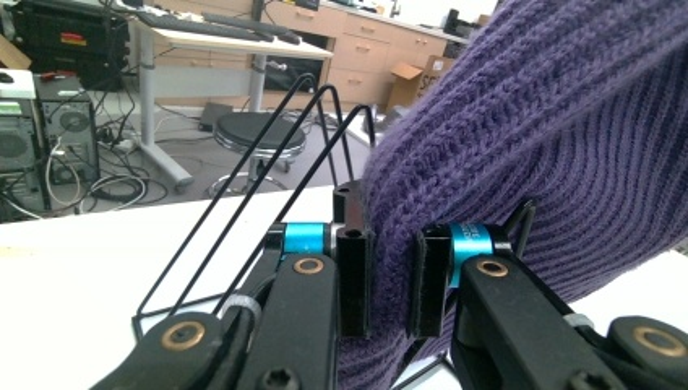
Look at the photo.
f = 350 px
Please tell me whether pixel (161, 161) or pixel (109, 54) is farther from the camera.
pixel (109, 54)

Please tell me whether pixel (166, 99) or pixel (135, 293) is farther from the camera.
pixel (166, 99)

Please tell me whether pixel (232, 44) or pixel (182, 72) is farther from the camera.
pixel (182, 72)

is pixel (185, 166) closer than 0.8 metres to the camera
nope

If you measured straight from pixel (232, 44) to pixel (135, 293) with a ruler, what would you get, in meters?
1.26 metres

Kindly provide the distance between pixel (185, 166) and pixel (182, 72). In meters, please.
0.45 metres

